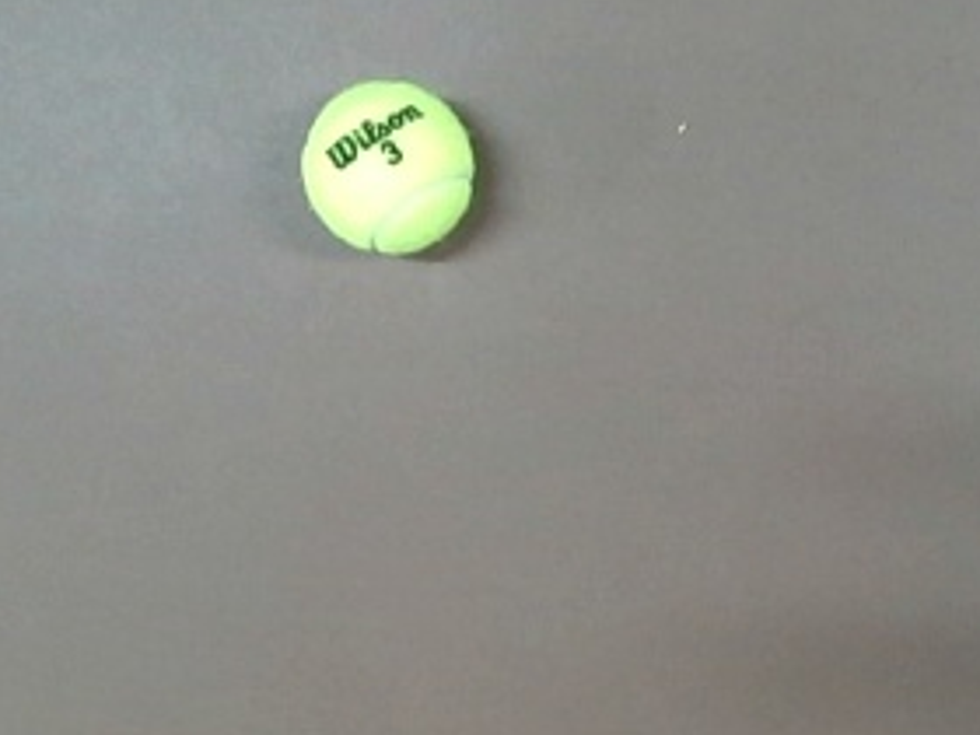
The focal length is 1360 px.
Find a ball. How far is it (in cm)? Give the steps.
Position in the image: (390, 162)
Endpoints: (390, 82), (390, 257)
Size in pixels = 257 - 82 = 175 px
Actual size ~ 6.8 cm
Distance = focal length * actual size / size in pixels = 1360 * 6.8 / 175 = 52.8 cm
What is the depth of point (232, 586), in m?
0.620
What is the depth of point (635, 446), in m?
0.605
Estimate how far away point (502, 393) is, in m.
0.601
